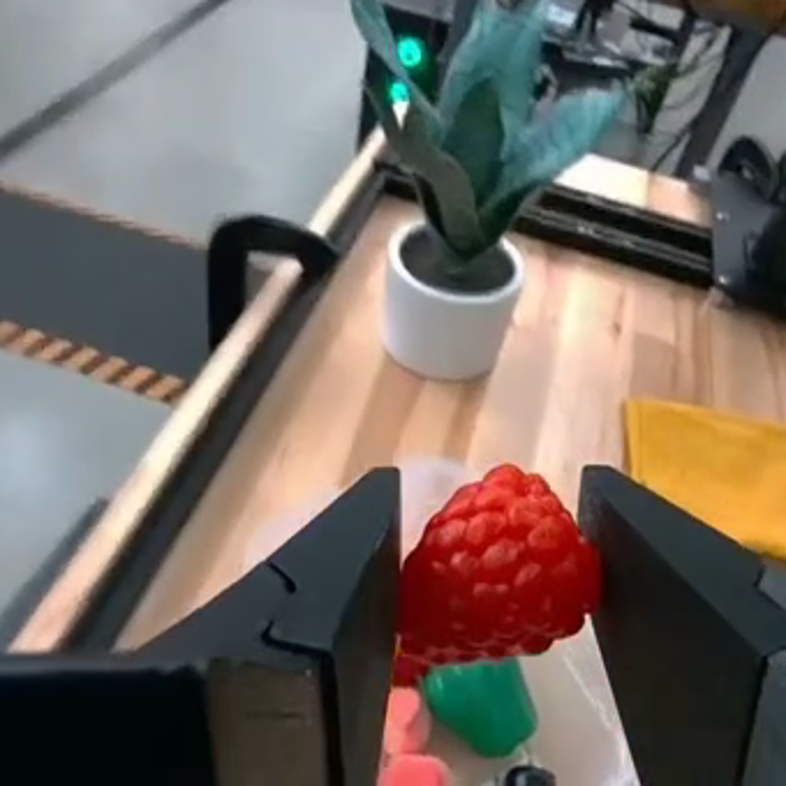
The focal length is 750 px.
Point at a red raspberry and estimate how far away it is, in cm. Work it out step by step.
Pixel: (495, 560)
Endpoints: (487, 476), (504, 658)
Size in the image = sqrt((504 - 487)^2 + (658 - 476)^2) = 183 px
Actual size ≈ 2.3 cm
Depth = focal length * actual size / size in the image = 750 * 2.3 / 183 = 9.4 cm
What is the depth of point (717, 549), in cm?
7.8
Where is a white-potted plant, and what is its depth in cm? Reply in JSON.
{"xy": [454, 301], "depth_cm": 49.7}
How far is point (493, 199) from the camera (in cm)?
45.9
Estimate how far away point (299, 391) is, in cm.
51.8
